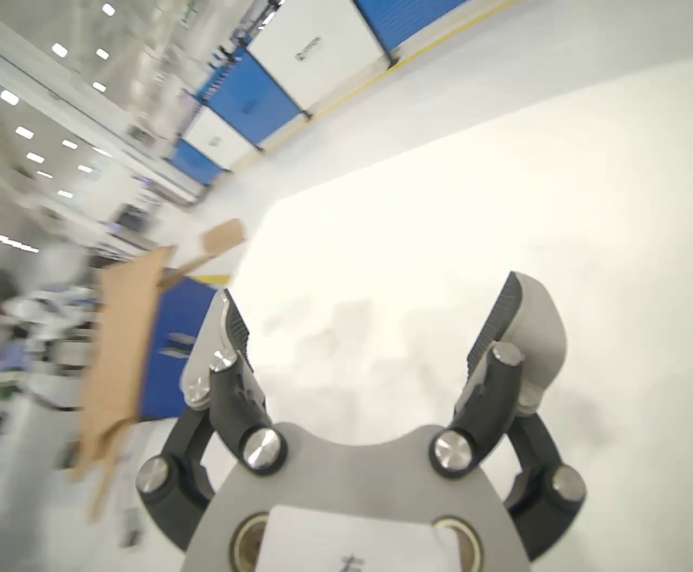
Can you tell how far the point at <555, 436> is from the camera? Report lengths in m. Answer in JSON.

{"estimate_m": 0.204}

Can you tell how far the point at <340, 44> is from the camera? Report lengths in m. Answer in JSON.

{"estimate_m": 2.793}

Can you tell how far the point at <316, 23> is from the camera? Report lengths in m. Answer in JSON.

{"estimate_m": 2.628}

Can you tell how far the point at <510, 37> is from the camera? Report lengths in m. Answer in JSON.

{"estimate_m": 1.778}

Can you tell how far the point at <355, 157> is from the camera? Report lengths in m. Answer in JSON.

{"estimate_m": 2.286}

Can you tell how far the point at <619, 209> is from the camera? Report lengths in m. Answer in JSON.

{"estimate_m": 0.252}

